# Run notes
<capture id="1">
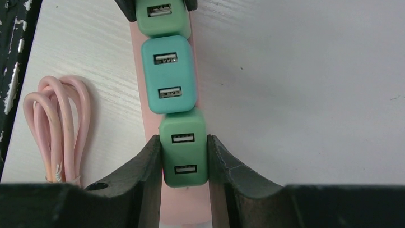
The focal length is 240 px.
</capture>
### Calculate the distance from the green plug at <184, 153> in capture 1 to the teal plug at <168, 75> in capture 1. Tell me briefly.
~42 millimeters

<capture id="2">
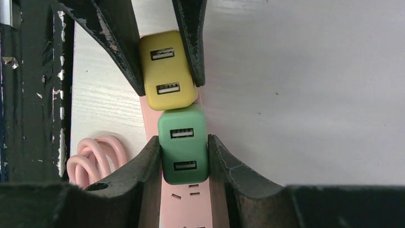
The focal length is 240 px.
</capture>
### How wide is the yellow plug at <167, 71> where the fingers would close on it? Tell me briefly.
24 millimeters or so.

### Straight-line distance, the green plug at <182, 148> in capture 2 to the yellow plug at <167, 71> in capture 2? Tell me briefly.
Close to 41 millimeters.

